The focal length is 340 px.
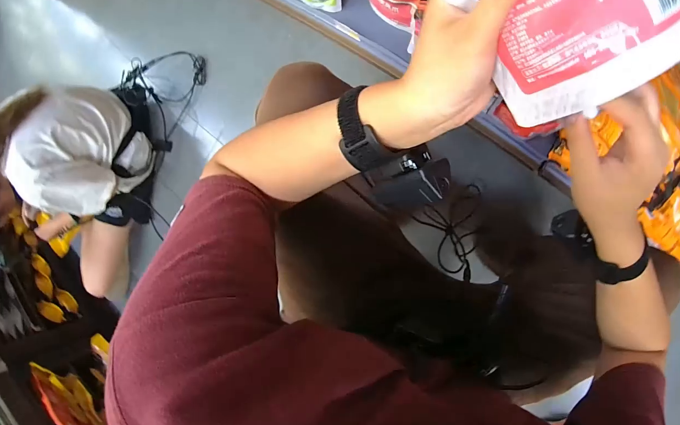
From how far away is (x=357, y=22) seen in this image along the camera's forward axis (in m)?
0.689

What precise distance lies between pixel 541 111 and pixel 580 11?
0.076 meters

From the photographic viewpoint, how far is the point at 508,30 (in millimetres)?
165

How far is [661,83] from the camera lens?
15.09 inches

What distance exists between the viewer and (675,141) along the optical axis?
1.366 ft

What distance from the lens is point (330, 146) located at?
272 mm

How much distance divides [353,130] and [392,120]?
0.105ft

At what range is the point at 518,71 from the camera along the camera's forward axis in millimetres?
180

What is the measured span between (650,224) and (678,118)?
0.925 ft

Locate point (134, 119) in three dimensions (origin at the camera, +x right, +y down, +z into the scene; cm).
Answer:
(-63.2, -24.0, 85.3)

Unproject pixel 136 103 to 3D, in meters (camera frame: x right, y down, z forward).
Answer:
(-0.651, -0.296, 0.871)

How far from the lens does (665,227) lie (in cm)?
51.8

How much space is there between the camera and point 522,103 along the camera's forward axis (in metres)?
0.195

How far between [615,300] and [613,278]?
0.035 m

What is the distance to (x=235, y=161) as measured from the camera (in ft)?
1.032

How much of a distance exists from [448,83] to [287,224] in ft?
0.893

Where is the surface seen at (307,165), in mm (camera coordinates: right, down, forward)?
(-28, -39, 283)
